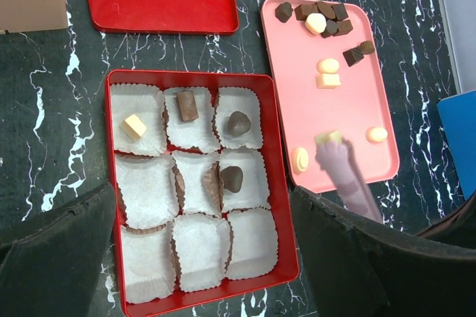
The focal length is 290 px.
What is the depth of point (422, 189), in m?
0.52
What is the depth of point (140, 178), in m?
0.35
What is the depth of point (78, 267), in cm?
10.7
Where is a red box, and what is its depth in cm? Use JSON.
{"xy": [166, 79], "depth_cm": 34.1}
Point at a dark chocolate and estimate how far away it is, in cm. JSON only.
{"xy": [230, 174], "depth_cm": 36.7}
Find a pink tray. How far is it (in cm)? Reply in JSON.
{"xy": [346, 109], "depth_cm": 47.8}
